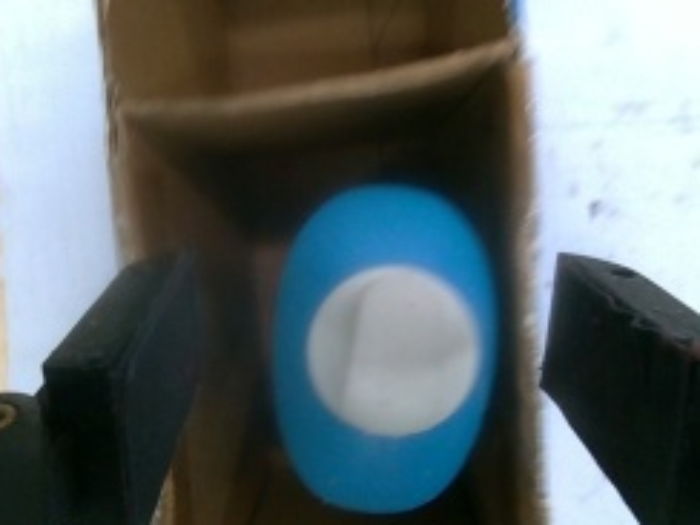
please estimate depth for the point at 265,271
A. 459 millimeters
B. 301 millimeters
B. 301 millimeters
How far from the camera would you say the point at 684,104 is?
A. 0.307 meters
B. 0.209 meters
A. 0.307 meters
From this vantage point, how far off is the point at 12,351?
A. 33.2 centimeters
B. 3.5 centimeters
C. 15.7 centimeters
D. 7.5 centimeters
A. 33.2 centimeters
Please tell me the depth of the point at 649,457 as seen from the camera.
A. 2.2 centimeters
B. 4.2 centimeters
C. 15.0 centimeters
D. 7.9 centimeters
D. 7.9 centimeters
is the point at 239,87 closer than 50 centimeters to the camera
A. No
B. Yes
B. Yes
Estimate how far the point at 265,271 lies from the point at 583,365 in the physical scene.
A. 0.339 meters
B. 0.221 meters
B. 0.221 meters
